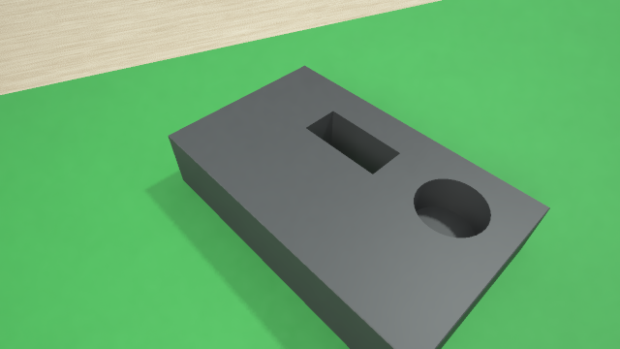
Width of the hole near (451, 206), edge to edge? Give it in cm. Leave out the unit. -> 4.4
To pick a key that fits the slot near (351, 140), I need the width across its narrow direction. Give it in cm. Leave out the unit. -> 2.8
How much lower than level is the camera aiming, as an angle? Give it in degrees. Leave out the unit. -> 47
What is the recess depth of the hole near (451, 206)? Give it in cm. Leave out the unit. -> 2.8
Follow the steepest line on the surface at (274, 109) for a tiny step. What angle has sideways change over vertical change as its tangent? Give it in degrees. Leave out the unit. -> 90
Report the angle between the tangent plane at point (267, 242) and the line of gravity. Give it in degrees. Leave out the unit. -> 0
